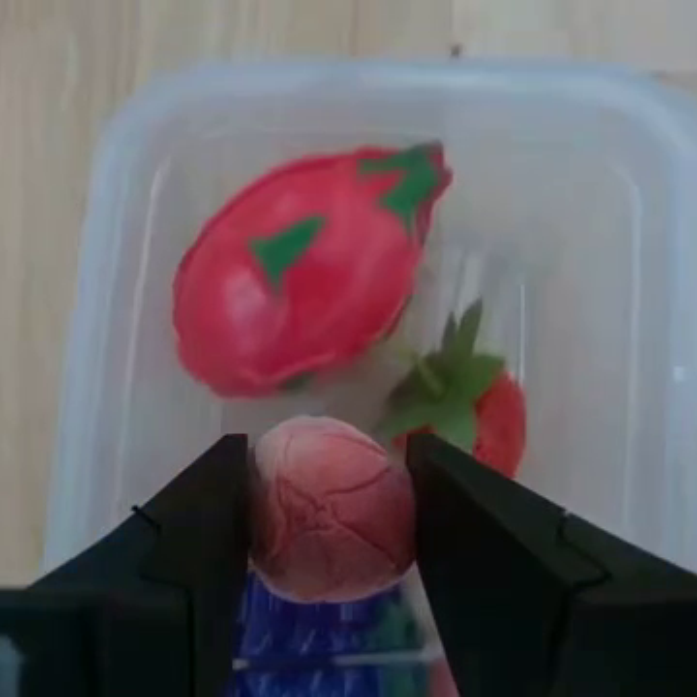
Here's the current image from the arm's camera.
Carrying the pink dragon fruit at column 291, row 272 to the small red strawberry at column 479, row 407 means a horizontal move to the right in the frame.
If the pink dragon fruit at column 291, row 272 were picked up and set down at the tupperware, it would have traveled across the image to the left.
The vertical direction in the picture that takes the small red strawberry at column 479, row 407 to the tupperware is up.
